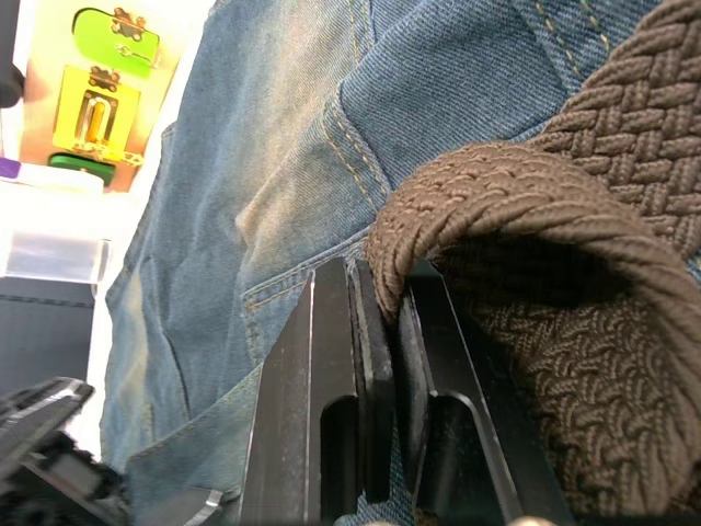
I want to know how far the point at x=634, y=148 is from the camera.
7.5 centimeters.
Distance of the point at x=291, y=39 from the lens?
19.7 centimeters.
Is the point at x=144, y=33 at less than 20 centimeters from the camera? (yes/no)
No.
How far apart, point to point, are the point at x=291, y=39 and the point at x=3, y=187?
44.8 centimeters.
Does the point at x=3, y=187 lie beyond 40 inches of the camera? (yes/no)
No.
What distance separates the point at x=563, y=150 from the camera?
8.0 centimeters.
